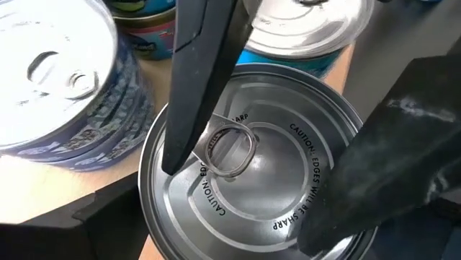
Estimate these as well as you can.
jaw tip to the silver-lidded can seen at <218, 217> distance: 32 mm
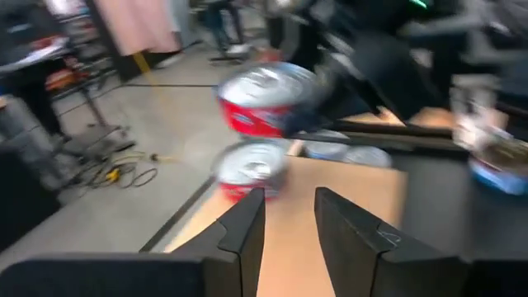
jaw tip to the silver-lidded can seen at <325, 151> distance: 448 mm
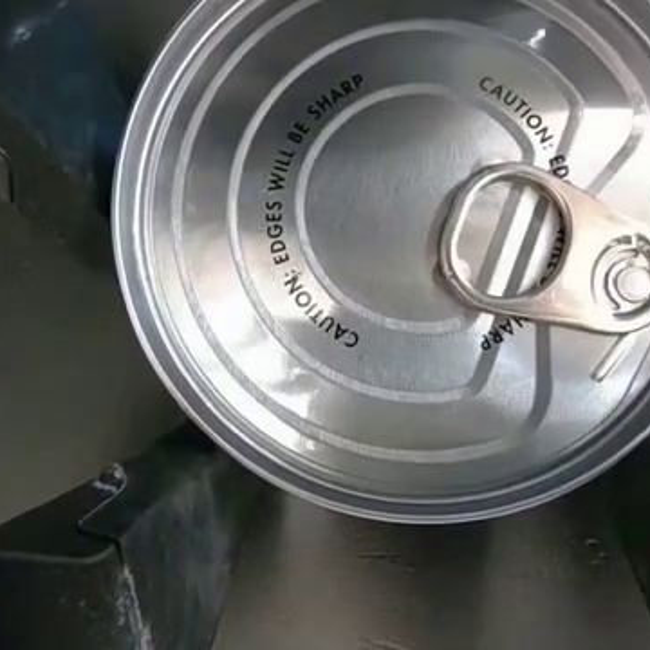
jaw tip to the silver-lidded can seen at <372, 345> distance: 31 mm
